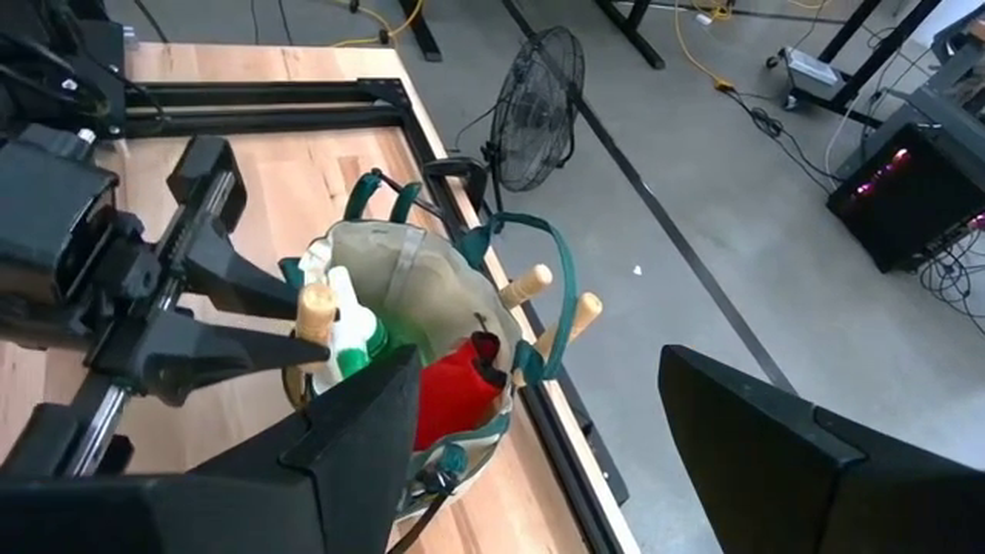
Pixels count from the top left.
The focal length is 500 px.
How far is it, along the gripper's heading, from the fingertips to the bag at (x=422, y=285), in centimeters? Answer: I'd say 28.0 centimeters.
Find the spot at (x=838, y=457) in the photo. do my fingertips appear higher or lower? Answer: In the photo, the fingertips appear higher than the spot at (x=838, y=457).
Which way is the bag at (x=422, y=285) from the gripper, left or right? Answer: Should be left.
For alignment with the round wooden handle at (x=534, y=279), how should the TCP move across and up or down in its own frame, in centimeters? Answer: It's 1.2 centimeters to the right and 6.8 centimeters down in the gripper's frame.
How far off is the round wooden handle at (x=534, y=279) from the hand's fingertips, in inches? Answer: The gap is 9.4 inches.
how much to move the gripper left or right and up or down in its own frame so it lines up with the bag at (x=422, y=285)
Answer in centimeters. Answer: The in-plane displacement from the gripper axis to the bag at (x=422, y=285) amounts to 7.6 centimeters to the left and 9.3 centimeters down.
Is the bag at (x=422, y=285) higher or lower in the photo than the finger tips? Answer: The bag at (x=422, y=285) is higher in the photo.
